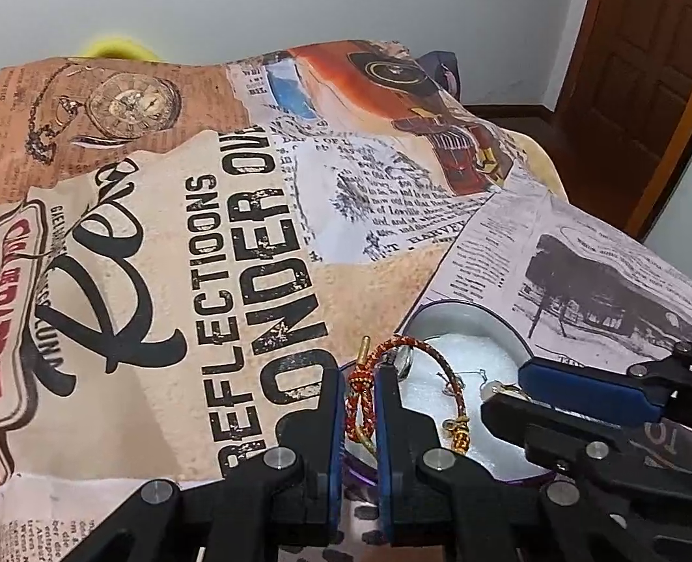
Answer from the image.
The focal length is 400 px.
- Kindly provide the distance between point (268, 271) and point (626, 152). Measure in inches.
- Approximately 77.7 in.
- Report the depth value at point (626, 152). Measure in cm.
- Approximately 150.3 cm.
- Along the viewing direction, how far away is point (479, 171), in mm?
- Approximately 382 mm.
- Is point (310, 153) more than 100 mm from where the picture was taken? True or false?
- True.
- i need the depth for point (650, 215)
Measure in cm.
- Approximately 96.8 cm.
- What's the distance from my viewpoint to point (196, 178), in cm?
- Approximately 27.4 cm.
